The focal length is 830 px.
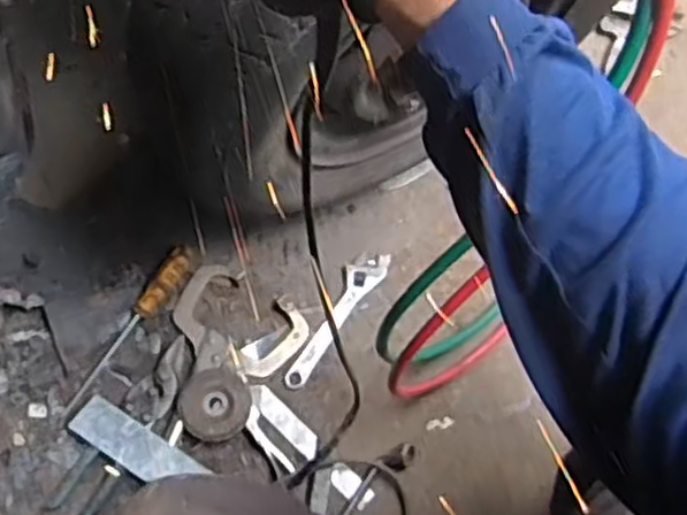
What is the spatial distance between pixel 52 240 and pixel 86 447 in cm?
25.6

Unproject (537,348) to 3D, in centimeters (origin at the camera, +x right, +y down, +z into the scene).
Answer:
(9.5, 4.4, 40.0)

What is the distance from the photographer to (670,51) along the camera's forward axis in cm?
121.1

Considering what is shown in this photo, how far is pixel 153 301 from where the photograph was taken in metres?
1.019

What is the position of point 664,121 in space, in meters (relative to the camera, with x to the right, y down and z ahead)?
(0.453, -0.192, 1.154)

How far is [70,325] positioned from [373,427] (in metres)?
0.383

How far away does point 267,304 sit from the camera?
3.395 feet

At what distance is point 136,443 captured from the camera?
0.942 m

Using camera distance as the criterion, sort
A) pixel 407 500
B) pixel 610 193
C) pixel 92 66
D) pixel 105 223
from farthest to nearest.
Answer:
1. pixel 92 66
2. pixel 105 223
3. pixel 407 500
4. pixel 610 193

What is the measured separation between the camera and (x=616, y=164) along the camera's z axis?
1.195ft

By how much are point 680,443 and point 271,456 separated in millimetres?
679

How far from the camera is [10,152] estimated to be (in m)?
0.579

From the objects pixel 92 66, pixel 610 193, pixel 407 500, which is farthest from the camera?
pixel 92 66

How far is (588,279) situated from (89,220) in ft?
2.631

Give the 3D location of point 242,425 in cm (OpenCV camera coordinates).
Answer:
(-11.8, 19.6, 96.6)

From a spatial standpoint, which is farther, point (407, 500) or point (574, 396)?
point (407, 500)

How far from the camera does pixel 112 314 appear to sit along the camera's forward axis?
102.4 centimetres

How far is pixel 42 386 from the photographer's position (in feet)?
3.229

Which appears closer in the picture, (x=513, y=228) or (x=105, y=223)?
(x=513, y=228)

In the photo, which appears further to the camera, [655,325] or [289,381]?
[289,381]

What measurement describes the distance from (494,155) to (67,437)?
2.467ft

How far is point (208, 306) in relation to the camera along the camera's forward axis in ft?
3.372
